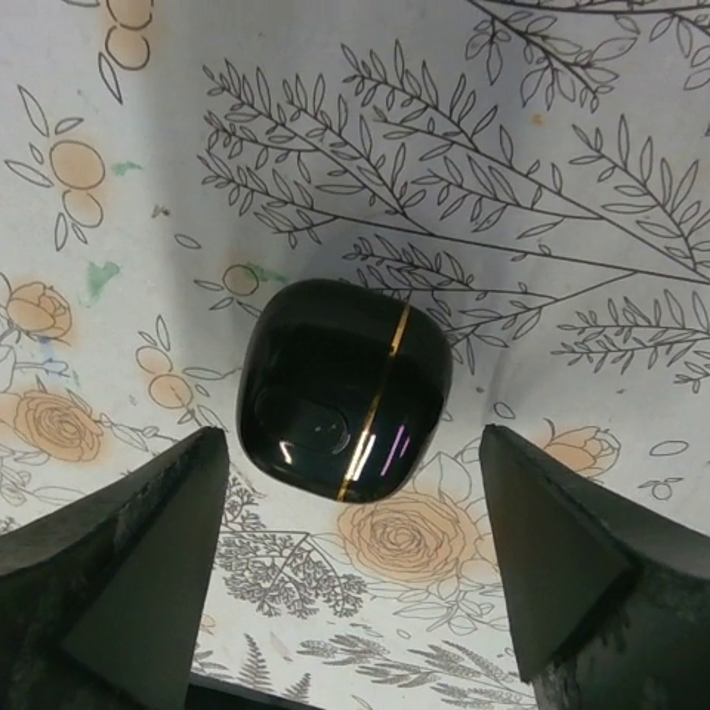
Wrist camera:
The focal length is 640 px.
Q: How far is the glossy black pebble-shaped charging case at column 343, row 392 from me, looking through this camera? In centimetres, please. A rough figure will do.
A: roughly 13 cm
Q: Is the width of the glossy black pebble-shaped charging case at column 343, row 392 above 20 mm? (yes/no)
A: yes
